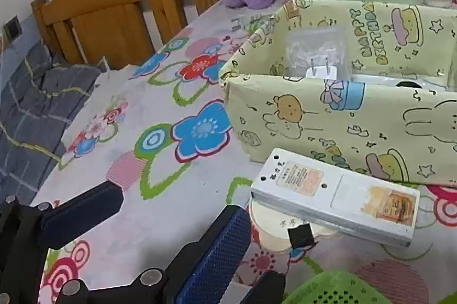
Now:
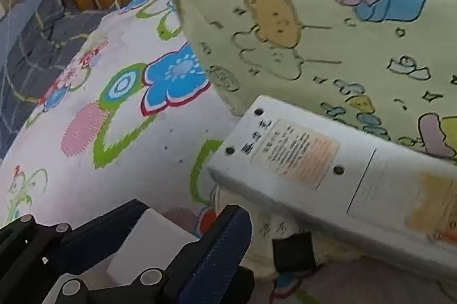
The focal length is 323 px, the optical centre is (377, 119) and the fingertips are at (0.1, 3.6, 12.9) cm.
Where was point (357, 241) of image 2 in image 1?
[336, 221]
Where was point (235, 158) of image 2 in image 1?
[267, 182]
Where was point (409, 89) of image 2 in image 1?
[358, 141]
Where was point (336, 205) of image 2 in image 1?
[324, 204]
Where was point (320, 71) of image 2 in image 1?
[311, 134]
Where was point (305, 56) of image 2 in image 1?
[304, 126]
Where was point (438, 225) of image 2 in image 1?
[378, 210]
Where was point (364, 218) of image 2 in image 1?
[339, 209]
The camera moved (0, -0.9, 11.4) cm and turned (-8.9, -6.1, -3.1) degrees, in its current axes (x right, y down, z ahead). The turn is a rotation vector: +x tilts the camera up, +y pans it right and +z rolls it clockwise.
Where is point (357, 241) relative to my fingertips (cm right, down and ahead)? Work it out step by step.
Same point in image 1: (336, 221)
Lens distortion: small
Without the rotation = (336, 221) rotated by (8.9, 6.1, 3.1) degrees = (368, 166)
Disparity in y = 166 - 241 = -75 px
Pixels from centre = 166 - 119 = 47 px
Depth = (focal length * move down - pixels from centre * move ahead) / disparity = (323 * (-0.9) - 47 * 11.4) / (-75) = (-290.7 - 535.8) / (-75) = -826.5 / (-75) = 11.0 cm
Right of the camera ≈ -0.7 cm
Down from the camera ≈ 4.4 cm
From the fingertips = (right, down, depth) - fingertips = (-0.7, 4.4, 11.0) - (0.1, 3.6, 12.9) = (-0.8, 0.8, -1.9) cm
Between the fingers? yes
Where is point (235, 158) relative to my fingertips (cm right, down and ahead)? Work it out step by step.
Same point in image 1: (267, 182)
Lens distortion: large, but it has little effect on this depth
Without the rotation = (267, 182) rotated by (8.9, 6.1, 3.1) degrees = (304, 125)
Disparity in x = 304 - 235 = 69 px
Pixels from centre = 304 - 377 = -73 px
Depth = (focal length * move right - pixels from centre * move ahead) / disparity = (323 * 0 - (-73) * 11.4) / 69 = (0 - (-832.2)) / 69 = 832.2 / 69 = 12.1 cm
Right of the camera ≈ -5.7 cm
Down from the camera ≈ 1.6 cm
From the fingertips = (right, down, depth) - fingertips = (-5.7, 1.6, 12.1) - (0.1, 3.6, 12.9) = (-5.8, -2.0, -0.8) cm
Between the fingers? no
